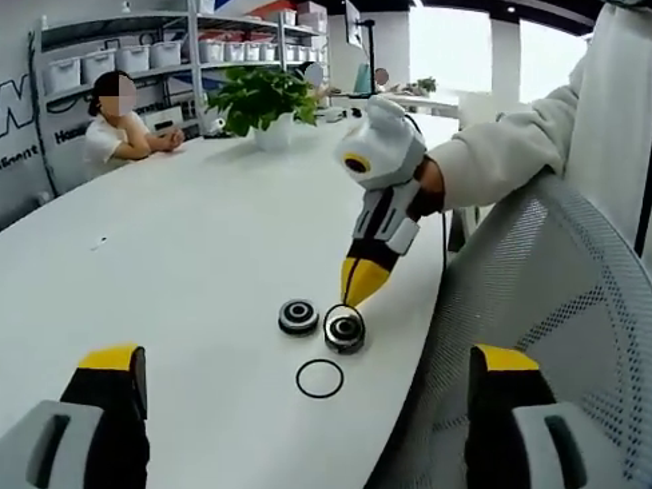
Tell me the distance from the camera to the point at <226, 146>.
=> 40.8 inches
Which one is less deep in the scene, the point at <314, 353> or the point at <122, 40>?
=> the point at <314, 353>
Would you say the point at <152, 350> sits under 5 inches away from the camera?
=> no
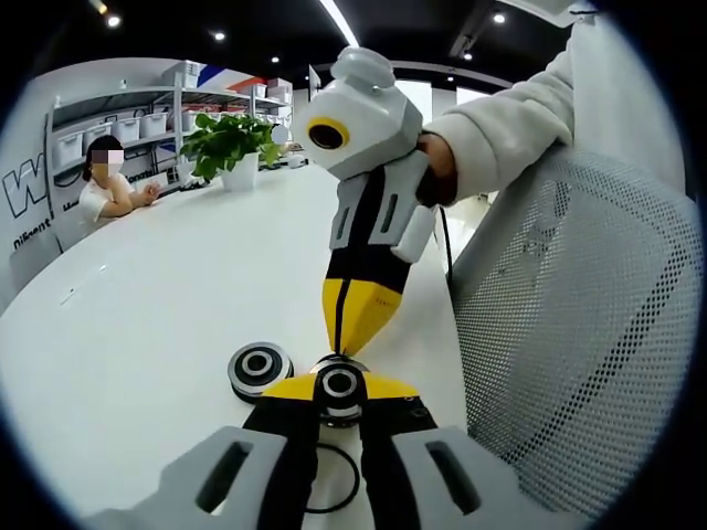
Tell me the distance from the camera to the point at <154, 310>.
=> 7.5 inches
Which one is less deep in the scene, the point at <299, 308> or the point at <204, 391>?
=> the point at <204, 391>
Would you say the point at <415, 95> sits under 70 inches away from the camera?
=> no
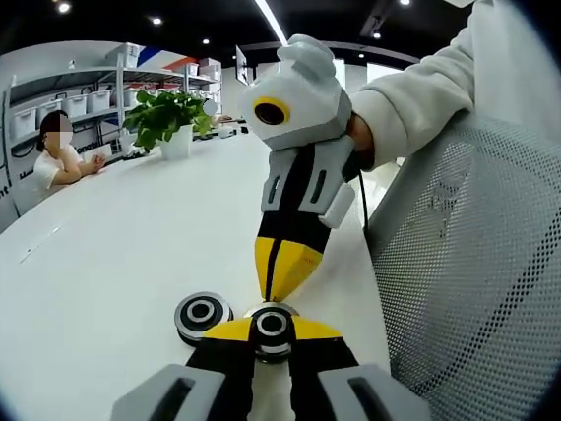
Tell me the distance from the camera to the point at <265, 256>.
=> 6.1 inches
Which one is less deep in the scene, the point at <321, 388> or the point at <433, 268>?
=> the point at <321, 388>
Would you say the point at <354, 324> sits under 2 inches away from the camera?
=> no
